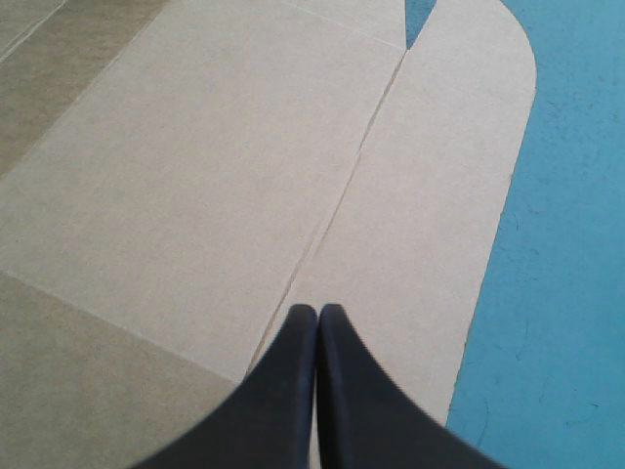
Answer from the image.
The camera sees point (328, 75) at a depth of 36.1 cm.
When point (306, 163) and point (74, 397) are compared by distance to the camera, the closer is point (74, 397).
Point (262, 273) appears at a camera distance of 27.7 cm.
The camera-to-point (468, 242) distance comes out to 29.6 cm.
